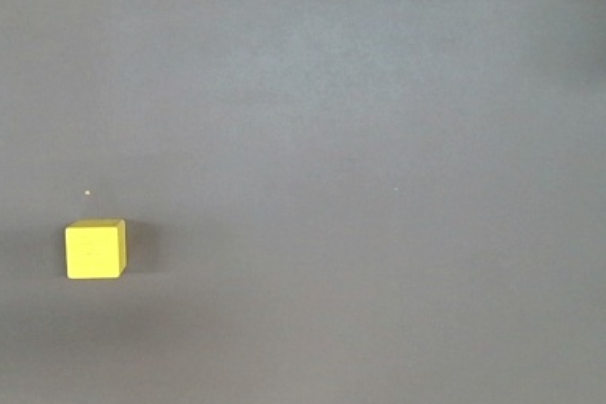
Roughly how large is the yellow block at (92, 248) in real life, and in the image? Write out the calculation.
Physical span ≈ 5.5 cm
Opposite edges: (66, 248), (126, 248)
Apparent span = 126 - 66 = 60 px
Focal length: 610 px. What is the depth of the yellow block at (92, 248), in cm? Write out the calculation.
Depth = focal length · physical span / apparent span = 610 · 5.5 / 60 = 55.9 cm
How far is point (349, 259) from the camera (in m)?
0.622
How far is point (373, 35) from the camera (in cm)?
58.8
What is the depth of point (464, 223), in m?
0.617
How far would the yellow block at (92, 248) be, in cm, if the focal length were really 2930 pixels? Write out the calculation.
Depth = focal length · physical span / apparent span = 2930 · 5.5 / 60 = 268.6 cm
